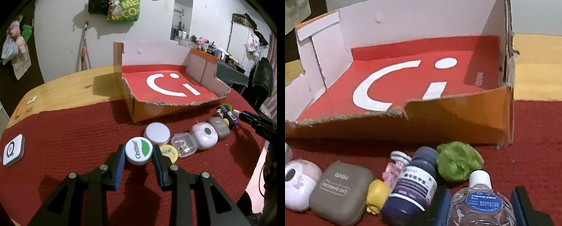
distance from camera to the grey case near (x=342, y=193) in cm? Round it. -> 15
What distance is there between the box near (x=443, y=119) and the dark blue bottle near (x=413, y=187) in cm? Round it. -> 5
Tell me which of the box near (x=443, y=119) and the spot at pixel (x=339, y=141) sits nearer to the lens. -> box near (x=443, y=119)
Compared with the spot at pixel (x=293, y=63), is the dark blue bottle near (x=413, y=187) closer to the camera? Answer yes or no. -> Yes.
